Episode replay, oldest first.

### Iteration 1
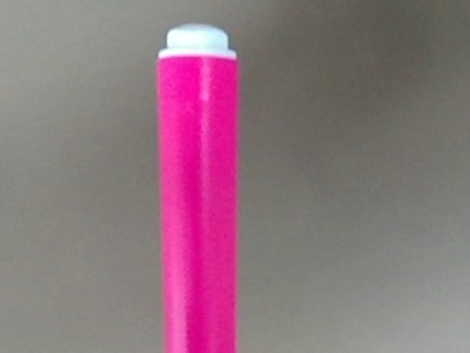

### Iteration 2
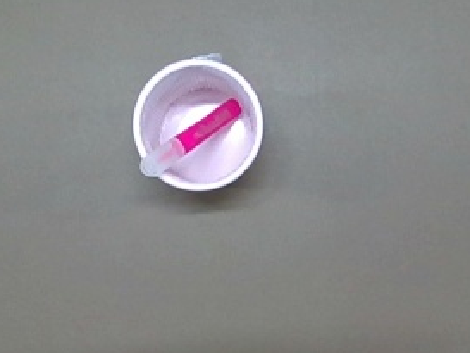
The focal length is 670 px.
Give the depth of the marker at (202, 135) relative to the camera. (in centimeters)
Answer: Around 49.6 cm.
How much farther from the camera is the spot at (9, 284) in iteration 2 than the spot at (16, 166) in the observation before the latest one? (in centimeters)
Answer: 26.4 cm.
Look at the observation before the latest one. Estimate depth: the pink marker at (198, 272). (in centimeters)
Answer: Around 13.5 cm.
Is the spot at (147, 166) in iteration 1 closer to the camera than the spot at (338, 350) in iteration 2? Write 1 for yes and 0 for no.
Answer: 1
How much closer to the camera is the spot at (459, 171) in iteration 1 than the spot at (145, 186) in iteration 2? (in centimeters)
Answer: 27.8 cm.
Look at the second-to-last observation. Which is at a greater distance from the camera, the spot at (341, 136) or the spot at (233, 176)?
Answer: The spot at (341, 136).
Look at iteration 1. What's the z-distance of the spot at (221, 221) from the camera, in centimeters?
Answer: Around 13.5 cm.
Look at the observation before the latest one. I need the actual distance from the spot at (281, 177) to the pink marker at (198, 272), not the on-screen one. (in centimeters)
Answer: Around 16.3 cm.
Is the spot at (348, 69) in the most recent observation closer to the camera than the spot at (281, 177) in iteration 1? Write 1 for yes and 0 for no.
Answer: 0
